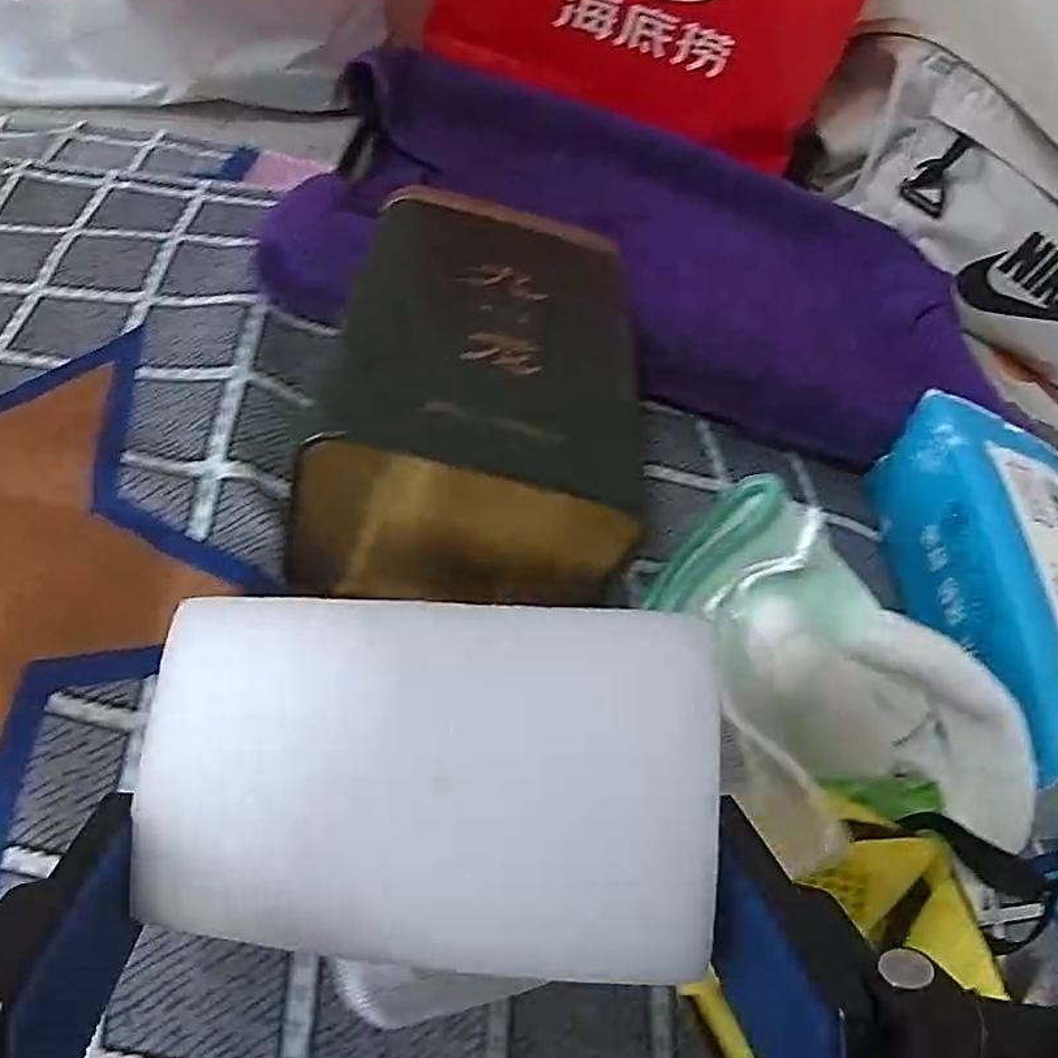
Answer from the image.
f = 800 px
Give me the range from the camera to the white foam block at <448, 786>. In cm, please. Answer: It's about 9.5cm away.
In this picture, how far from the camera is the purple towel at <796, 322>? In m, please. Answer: Close to 0.352m.
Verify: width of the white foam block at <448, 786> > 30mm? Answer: Yes
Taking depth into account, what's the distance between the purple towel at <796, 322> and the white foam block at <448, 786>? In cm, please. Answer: I'd say 35.5cm.
